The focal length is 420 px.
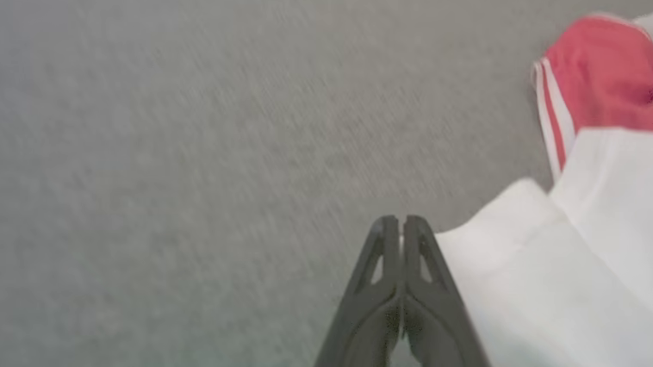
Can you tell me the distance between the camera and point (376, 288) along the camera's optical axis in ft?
0.256

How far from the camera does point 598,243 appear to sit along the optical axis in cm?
11.3

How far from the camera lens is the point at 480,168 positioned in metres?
0.168

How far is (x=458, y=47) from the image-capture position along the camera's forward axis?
21.5 cm

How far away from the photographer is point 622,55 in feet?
0.604

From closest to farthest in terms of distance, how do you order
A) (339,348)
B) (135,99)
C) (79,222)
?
1. (339,348)
2. (79,222)
3. (135,99)

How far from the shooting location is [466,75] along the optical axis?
201mm

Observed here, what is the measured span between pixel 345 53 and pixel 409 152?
0.064 m

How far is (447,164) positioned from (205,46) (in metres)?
0.119

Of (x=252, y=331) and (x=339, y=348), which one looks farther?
(x=252, y=331)

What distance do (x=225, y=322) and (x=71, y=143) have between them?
0.087 meters

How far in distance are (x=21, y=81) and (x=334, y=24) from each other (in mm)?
132

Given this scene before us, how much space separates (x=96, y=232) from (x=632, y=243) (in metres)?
0.165

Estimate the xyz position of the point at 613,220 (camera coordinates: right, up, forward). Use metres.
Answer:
(0.088, -0.011, 0.115)

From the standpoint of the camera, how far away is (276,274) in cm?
13.8

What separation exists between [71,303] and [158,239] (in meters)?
0.028

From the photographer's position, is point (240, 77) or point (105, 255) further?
point (240, 77)

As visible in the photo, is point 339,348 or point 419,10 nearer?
point 339,348

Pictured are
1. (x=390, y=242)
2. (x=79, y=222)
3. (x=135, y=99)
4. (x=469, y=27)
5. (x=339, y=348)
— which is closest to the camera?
(x=339, y=348)

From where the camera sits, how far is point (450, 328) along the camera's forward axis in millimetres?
68

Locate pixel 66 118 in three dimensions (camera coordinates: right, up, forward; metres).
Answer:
(-0.093, 0.023, 0.168)

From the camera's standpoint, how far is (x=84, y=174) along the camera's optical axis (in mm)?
155

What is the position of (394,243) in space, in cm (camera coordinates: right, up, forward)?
(1.5, -1.3, 8.9)
